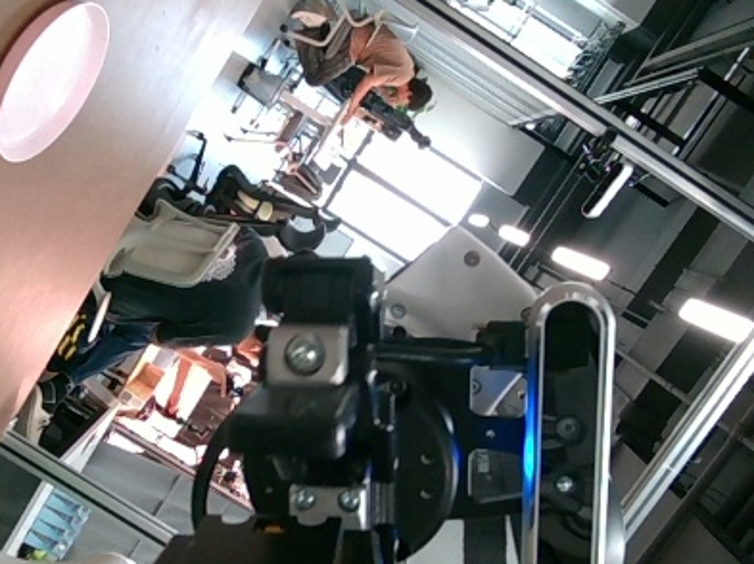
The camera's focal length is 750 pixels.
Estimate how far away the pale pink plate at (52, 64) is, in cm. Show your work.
True size ~ 17.8 cm
Edges: (6, 157), (83, 3)
Size in the image = sqrt((83 - 6)**2 + (157 - 3)**2) = 172 px
Distance = focal length * true size / size in the image = 750 * 17.8 / 172 = 77.6 cm
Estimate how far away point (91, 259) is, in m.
1.387
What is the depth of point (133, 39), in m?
0.945
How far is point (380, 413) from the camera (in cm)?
18.2
